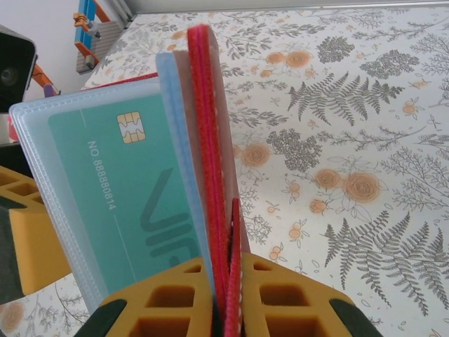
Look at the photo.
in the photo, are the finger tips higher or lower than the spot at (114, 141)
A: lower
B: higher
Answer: A
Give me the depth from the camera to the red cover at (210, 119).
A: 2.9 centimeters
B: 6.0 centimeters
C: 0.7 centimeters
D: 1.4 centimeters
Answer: B
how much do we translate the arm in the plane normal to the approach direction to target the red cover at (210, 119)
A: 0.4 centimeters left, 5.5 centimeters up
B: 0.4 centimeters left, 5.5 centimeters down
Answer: A
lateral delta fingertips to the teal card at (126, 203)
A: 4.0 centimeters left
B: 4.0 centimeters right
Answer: A
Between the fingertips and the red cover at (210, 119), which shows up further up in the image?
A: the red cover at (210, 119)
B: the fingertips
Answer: A
